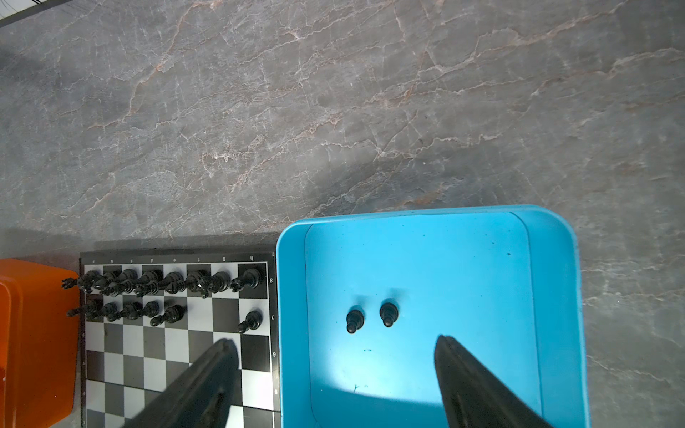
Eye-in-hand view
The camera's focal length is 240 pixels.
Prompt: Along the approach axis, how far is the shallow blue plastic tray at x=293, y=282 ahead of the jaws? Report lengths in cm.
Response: Along the gripper's pointing direction, the shallow blue plastic tray at x=293, y=282 lies ahead of the fingertips by 9.1cm.

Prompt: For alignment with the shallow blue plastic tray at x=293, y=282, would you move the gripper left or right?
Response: The shallow blue plastic tray at x=293, y=282 is positioned to the gripper's left.

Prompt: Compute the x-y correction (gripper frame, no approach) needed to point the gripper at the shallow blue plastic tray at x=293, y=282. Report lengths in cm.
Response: Aligning the claw with the shallow blue plastic tray at x=293, y=282 in the gripper frame takes 3.2cm left and 4.9cm down.

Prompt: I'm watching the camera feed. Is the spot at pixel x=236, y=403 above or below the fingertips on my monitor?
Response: In the photo, the spot at pixel x=236, y=403 is below the fingertips.

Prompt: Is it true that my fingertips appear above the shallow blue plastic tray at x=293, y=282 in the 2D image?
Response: No.

